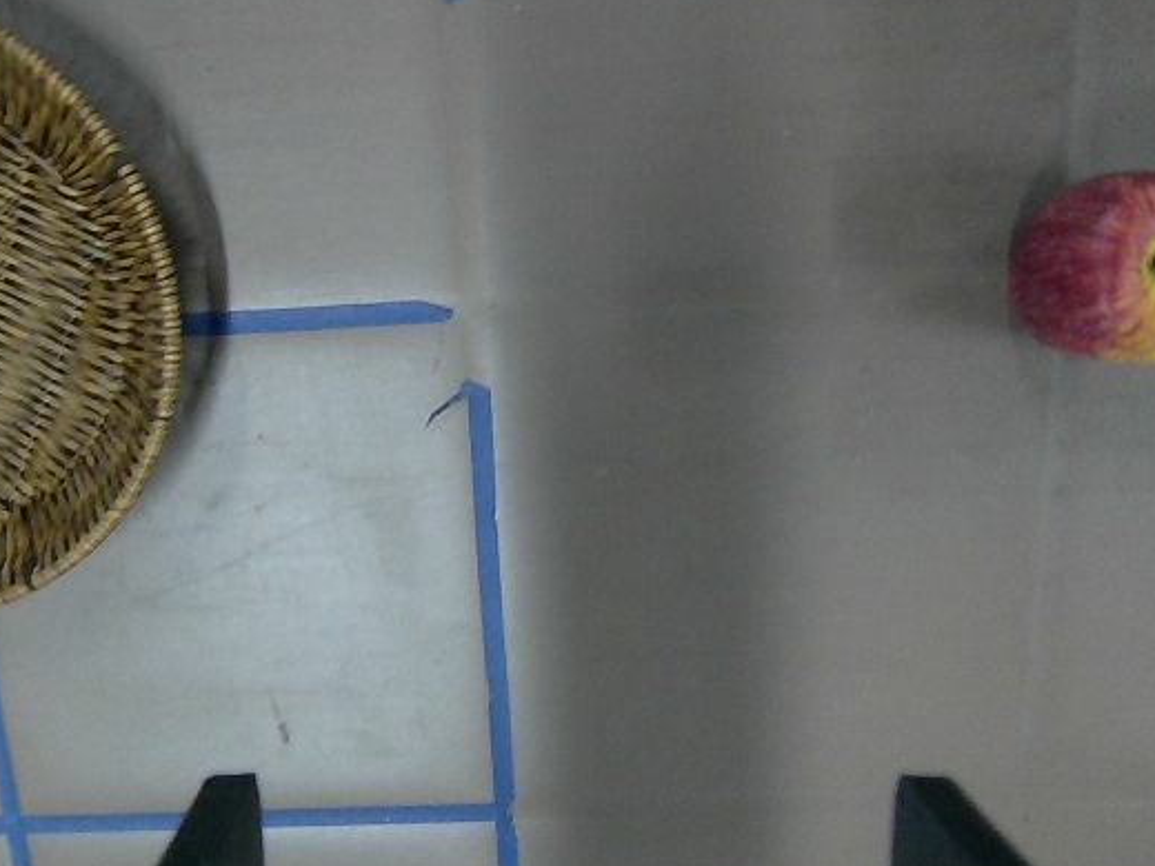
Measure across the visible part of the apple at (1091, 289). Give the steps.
Real size: about 6.7 cm
Edge pixels: (1091, 178), (1091, 356)
Apparent size = 356 - 178 = 178 px
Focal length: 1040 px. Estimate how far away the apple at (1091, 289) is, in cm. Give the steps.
Distance from the camera = focal length * real size / apparent size = 1040 * 6.7 / 178 = 39.1 cm
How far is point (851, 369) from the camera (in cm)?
45.8
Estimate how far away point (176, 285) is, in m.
0.422
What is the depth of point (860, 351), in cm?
45.5
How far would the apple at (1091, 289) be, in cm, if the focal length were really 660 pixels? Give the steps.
Distance from the camera = focal length * real size / apparent size = 660 * 6.7 / 178 = 24.8 cm
